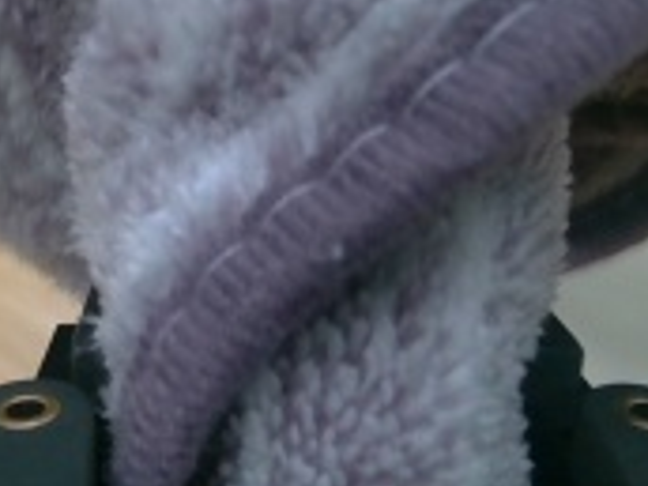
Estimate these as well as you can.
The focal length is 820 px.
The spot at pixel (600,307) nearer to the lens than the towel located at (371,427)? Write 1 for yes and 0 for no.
0

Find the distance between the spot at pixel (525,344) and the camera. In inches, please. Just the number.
2.9

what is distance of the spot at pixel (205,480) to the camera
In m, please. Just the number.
0.068

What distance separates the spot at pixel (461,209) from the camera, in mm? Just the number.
67

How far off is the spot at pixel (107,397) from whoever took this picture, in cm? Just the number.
7.3

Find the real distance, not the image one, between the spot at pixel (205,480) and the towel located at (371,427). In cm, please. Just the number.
1.5

